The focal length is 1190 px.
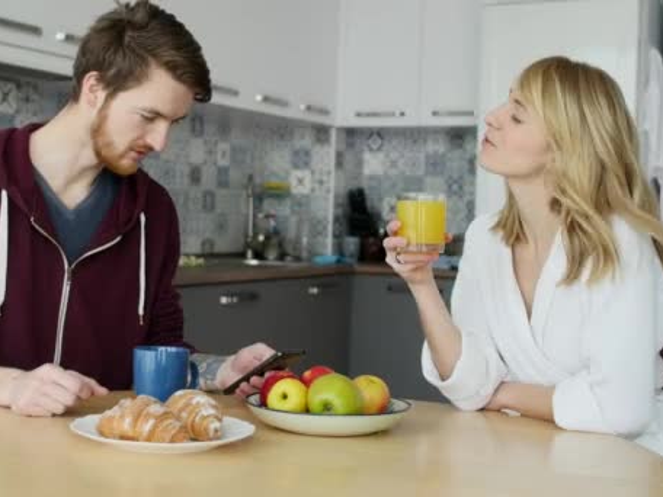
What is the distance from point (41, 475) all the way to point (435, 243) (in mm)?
824

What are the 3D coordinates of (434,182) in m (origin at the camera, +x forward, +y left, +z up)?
(5.66, -0.48, 0.31)

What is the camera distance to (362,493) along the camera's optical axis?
126 cm

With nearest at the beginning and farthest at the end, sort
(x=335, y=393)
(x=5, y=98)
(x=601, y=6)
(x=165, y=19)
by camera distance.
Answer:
1. (x=335, y=393)
2. (x=165, y=19)
3. (x=5, y=98)
4. (x=601, y=6)

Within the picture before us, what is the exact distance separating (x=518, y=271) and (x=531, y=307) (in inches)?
3.3

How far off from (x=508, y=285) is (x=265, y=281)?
2429 mm

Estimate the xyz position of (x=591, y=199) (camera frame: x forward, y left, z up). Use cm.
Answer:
(208, -45, 8)

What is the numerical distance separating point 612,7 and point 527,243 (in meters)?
2.83

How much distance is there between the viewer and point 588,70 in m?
2.13

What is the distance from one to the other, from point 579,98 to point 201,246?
3240 millimetres

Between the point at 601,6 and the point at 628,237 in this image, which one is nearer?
the point at 628,237

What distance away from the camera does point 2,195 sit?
1934 millimetres

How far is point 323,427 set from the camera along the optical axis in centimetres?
155

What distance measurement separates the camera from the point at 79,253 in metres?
2.05

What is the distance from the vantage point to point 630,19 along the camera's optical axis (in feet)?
15.5

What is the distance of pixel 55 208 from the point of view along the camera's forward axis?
204cm

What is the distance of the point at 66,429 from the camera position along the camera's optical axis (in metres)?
1.52

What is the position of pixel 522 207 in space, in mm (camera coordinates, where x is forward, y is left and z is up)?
(2174, -347, 75)

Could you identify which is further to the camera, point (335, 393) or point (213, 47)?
point (213, 47)

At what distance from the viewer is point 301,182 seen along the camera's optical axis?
5627mm

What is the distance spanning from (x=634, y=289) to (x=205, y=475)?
2.96 ft

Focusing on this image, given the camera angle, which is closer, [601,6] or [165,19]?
[165,19]

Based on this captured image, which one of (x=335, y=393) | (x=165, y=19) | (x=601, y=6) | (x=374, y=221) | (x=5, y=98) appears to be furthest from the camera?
(x=374, y=221)
